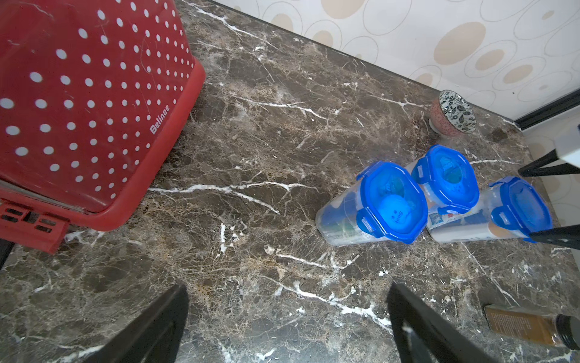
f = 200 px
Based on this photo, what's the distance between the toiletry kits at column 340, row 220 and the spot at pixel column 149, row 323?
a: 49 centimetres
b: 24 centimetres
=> b
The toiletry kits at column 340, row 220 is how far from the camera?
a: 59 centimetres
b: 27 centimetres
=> b
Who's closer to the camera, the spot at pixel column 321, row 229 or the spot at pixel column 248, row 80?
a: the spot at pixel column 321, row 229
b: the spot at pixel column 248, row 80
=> a
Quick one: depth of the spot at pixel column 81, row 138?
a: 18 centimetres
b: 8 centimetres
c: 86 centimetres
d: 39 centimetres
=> a
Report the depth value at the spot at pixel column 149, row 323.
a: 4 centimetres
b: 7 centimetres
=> b
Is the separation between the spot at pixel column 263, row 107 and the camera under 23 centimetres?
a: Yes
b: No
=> b
